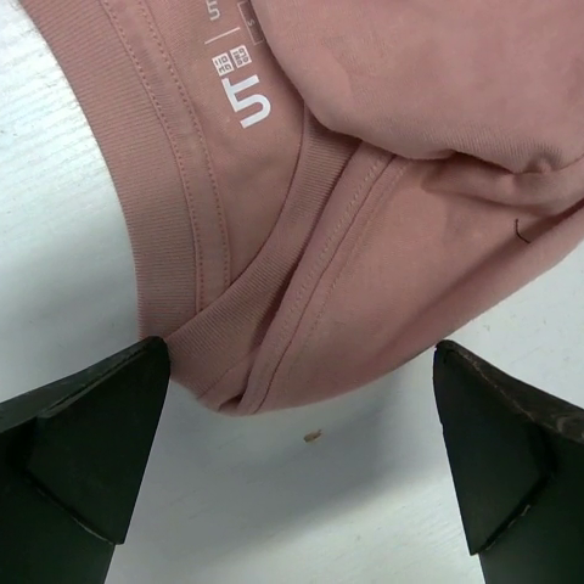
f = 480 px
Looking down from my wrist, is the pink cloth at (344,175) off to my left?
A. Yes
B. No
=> B. No
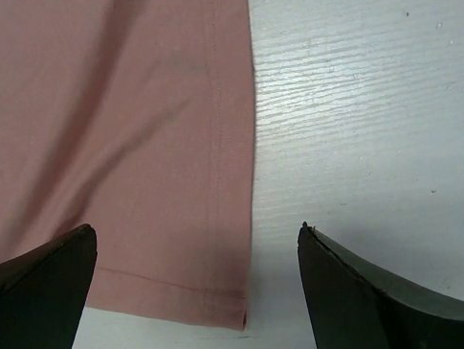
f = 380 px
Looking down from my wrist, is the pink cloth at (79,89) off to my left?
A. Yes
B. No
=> A. Yes
